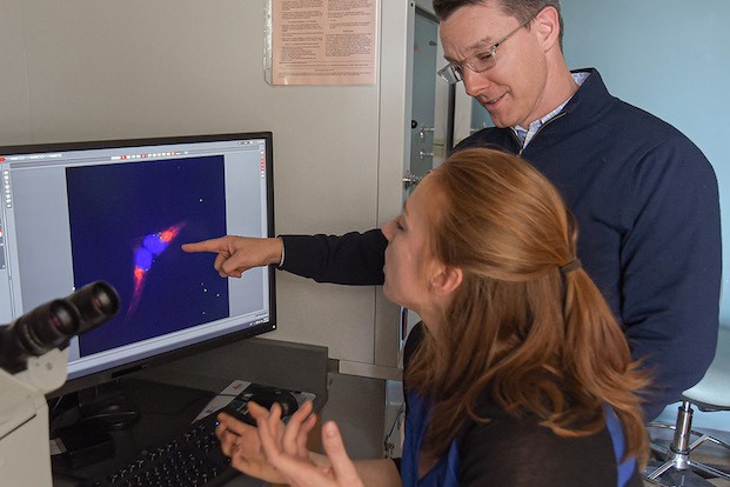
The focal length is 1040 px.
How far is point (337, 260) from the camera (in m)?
1.766
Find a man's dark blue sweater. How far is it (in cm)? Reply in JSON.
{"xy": [617, 228], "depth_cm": 158.9}
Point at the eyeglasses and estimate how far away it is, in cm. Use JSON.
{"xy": [476, 59], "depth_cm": 162.3}
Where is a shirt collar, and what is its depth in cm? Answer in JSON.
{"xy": [547, 118], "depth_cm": 168.8}
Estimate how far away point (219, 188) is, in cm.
173.3
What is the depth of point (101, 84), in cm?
189.7
